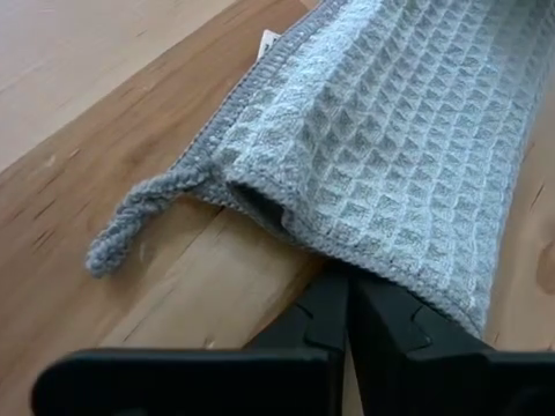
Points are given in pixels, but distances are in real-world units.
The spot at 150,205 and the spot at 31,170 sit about 2.8 cm from each other.
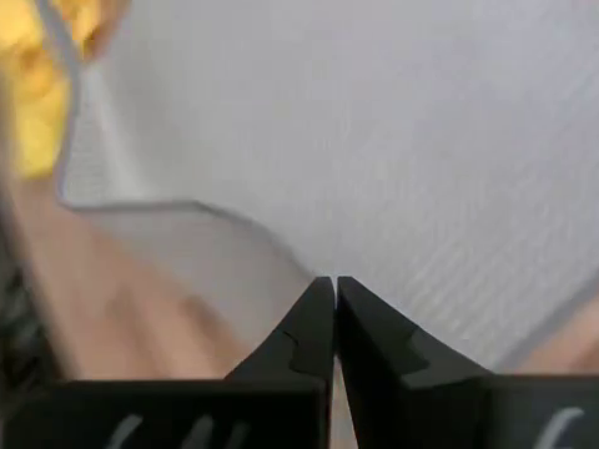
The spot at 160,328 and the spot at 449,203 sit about 21.0 cm from each other.
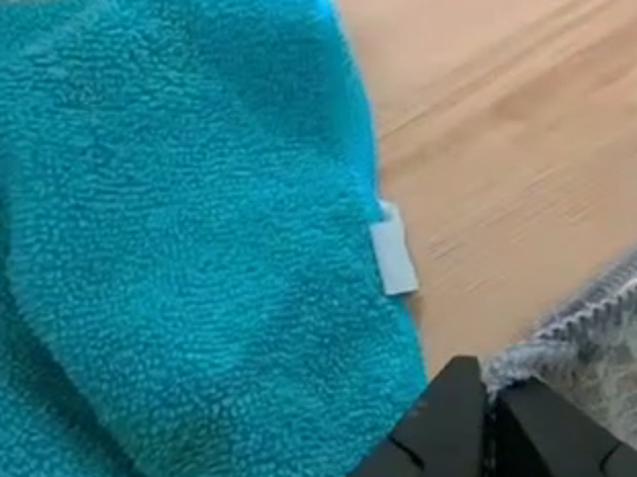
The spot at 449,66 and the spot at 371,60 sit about 2.4 cm from each other.
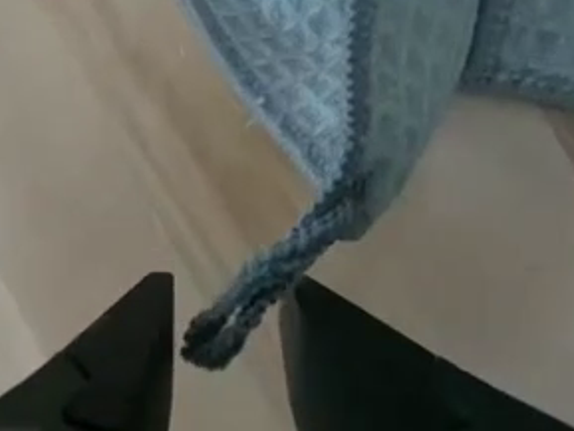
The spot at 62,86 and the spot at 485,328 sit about 11.9 cm from each other.
